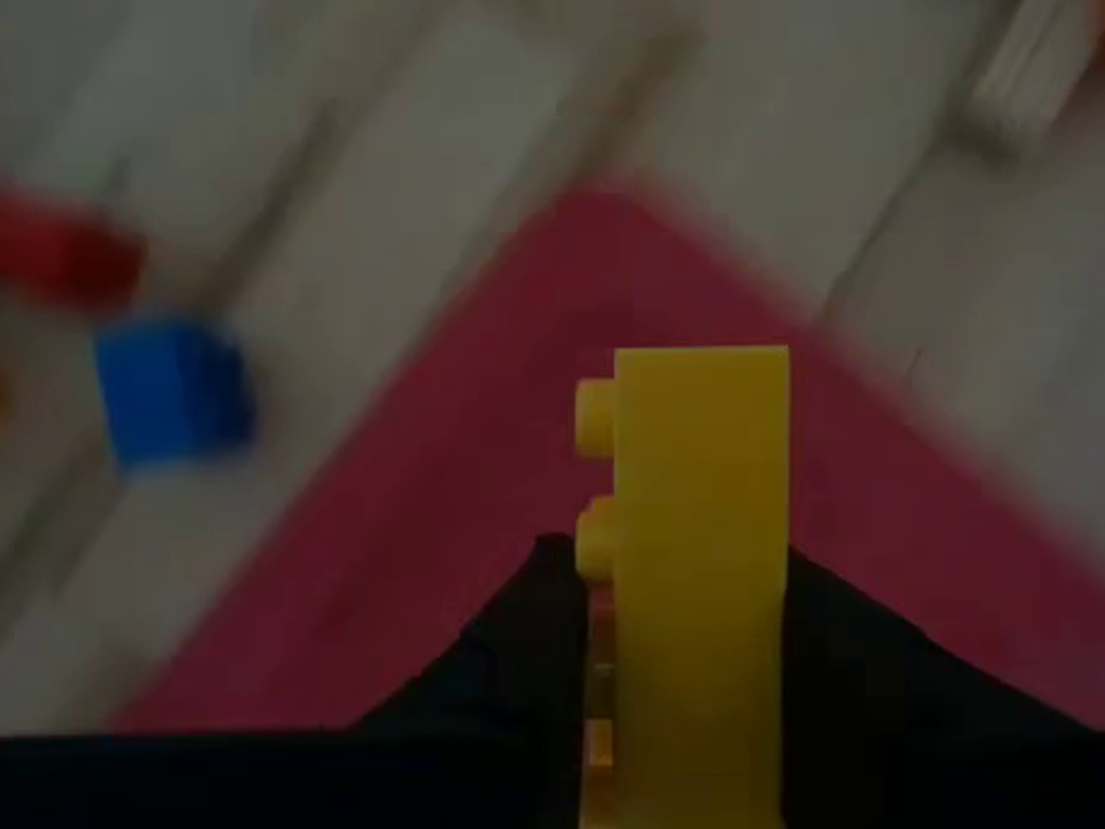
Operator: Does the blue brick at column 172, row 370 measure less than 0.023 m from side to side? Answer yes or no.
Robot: no
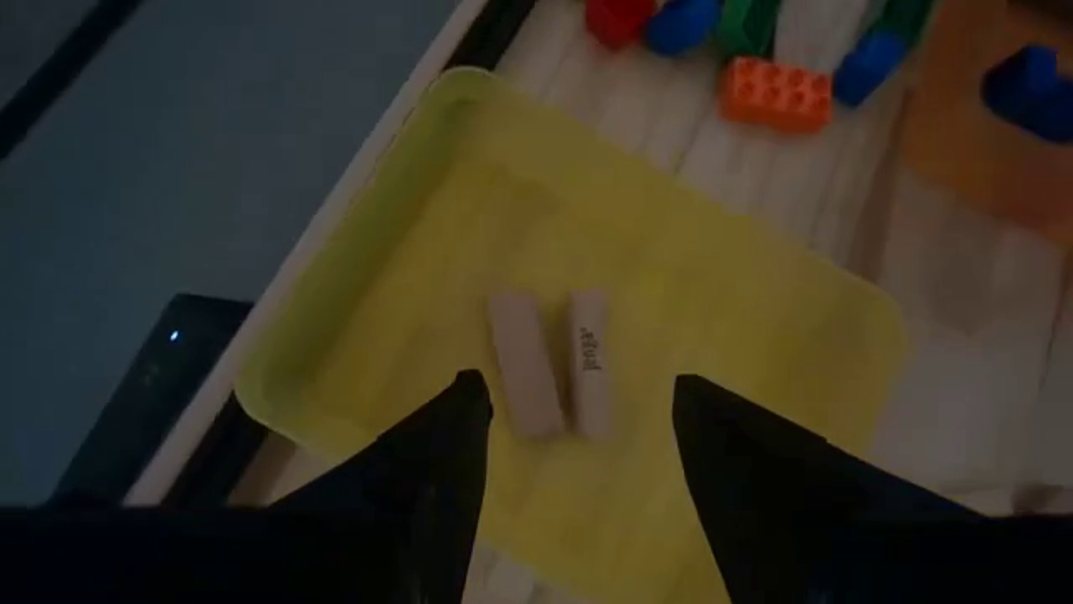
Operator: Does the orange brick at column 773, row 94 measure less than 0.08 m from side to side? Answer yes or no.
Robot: yes
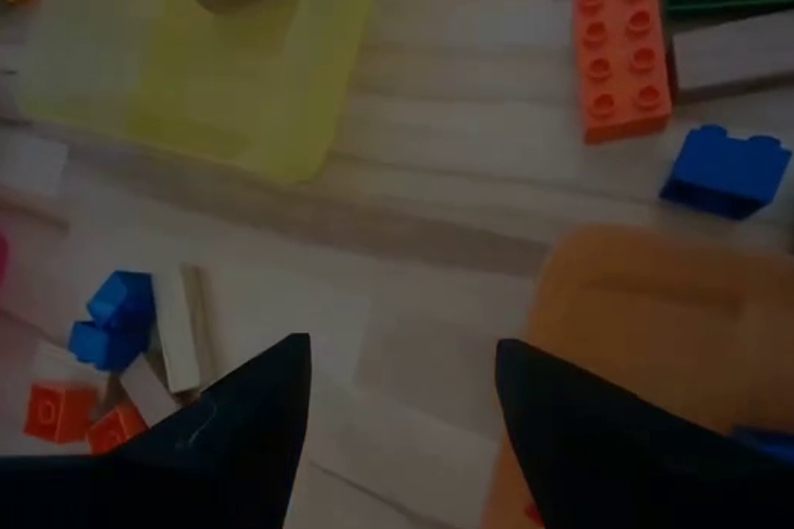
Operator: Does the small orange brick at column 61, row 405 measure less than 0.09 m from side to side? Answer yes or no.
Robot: yes
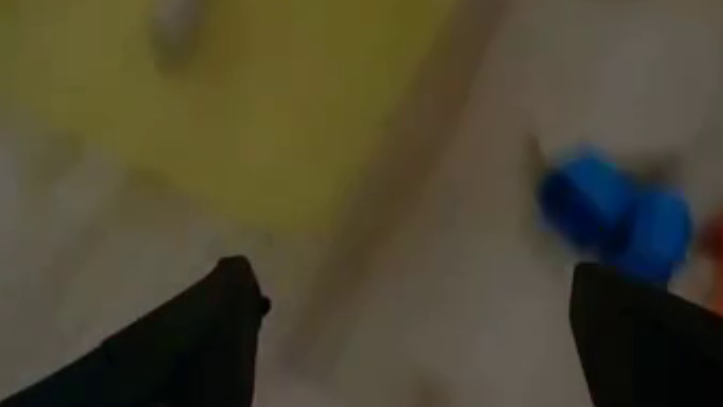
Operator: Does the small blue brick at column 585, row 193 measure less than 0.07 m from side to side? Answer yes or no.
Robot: yes
